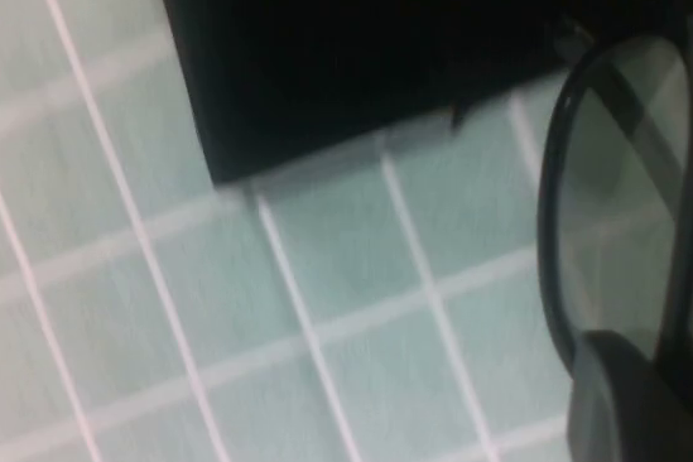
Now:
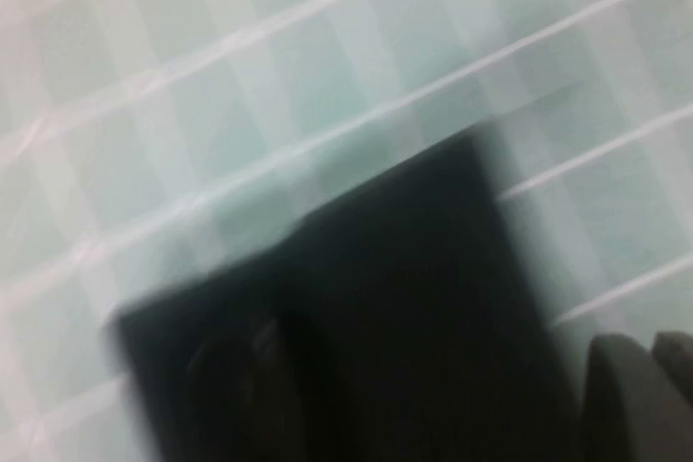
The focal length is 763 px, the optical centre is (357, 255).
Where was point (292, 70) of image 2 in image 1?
out of view
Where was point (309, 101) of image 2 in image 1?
out of view
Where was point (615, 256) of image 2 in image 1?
out of view
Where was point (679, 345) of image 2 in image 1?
on the gripper
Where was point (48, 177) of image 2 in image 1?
out of view
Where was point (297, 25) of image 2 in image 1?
out of view
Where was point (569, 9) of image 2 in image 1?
out of view
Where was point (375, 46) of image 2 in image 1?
out of view
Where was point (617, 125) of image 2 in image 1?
out of view
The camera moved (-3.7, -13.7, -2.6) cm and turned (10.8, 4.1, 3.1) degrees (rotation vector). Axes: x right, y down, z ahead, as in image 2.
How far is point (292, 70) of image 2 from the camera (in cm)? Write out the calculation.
Same point in image 1: out of view, so can't triangulate
Depth by eye: about 27.9 cm
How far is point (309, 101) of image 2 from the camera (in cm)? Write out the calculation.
Same point in image 1: out of view, so can't triangulate
Depth by eye: about 27.8 cm
